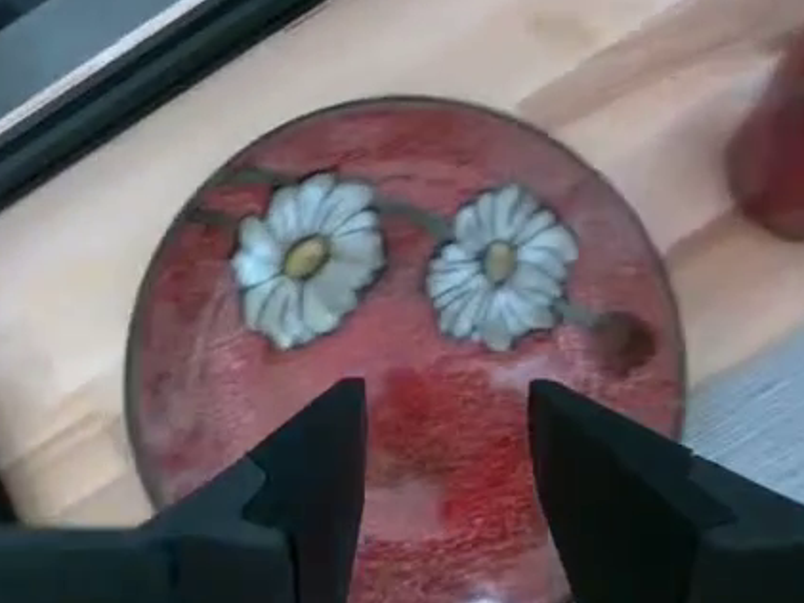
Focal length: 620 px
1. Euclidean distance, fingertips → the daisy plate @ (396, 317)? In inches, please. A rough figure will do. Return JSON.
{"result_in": 6}
